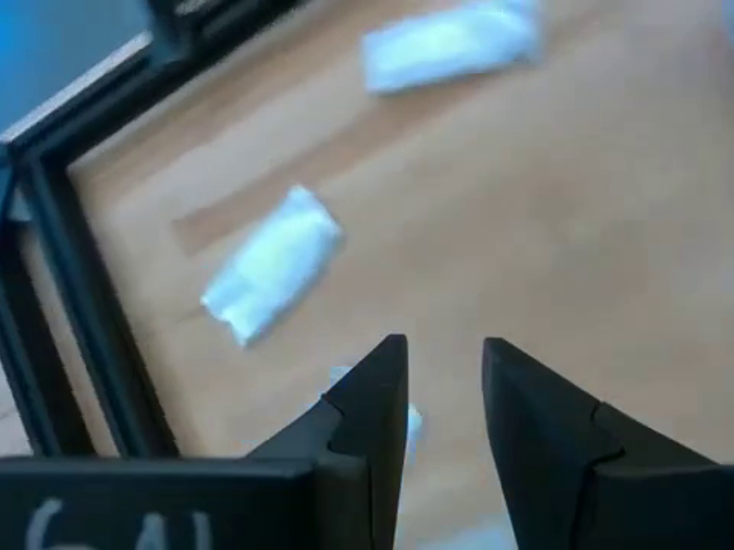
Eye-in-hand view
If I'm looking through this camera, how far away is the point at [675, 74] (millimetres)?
About 216mm
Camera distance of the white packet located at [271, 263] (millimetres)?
About 278mm
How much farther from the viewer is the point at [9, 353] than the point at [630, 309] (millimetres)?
About 92mm
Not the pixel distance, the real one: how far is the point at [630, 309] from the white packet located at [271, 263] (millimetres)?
About 185mm
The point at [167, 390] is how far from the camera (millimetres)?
About 298mm
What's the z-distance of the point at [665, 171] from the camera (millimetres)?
About 216mm
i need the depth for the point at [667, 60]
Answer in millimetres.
About 217mm
